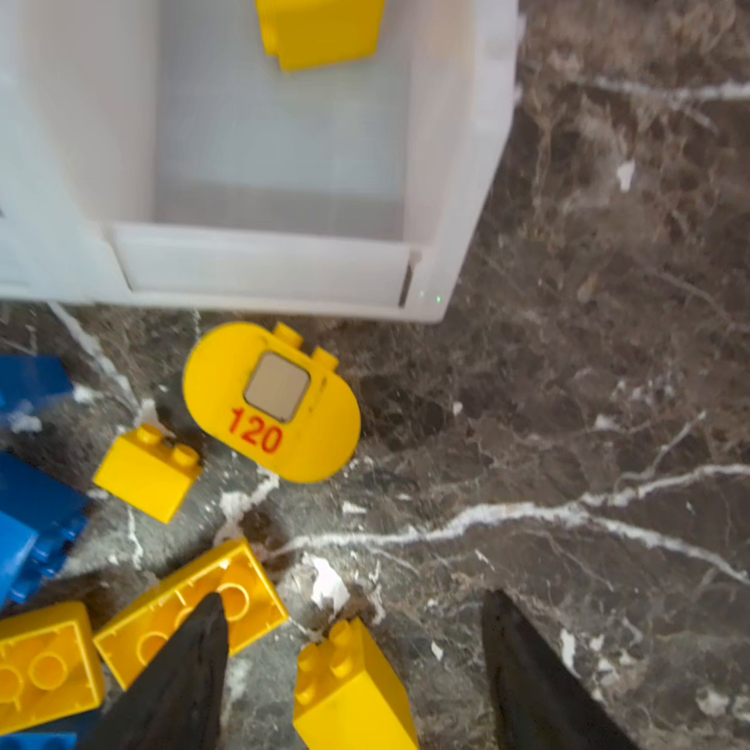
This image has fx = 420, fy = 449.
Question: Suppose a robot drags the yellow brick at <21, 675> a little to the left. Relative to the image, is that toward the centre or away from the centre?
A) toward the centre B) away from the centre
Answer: B)

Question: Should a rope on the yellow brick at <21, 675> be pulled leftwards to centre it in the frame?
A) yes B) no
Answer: B)

